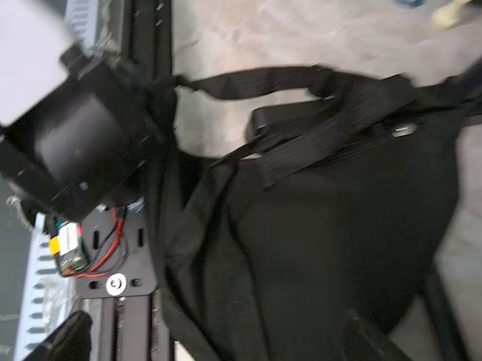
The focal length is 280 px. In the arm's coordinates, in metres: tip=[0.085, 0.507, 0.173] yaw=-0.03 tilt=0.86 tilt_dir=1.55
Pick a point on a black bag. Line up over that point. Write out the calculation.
Black bag: pixel (322, 243)
Spot straight below the gripper: (211, 306)
Offset right in the picture: about 0.095 m
Offset up in the picture: about 0.047 m
Picture right, in the arm's axes = (cos(yaw), sin(yaw)) = (cos(-0.03), sin(-0.03)) = (1.000, -0.030)
Picture up, in the arm's axes = (-sin(yaw), cos(yaw)) = (0.030, 1.000)
Move = offset right * picture right + offset up * picture up = 0.095 * (1.000, -0.030) + 0.047 * (0.030, 1.000) = (0.096, 0.044) m
New position = tip + move = (0.085, 0.507) + (0.096, 0.044) = (0.181, 0.551) m
Length of the move = sqrt(0.096^2 + 0.044^2) = 0.106 m
Already lined up (within 0.02 m)? 0.106 >= 0.02, so no
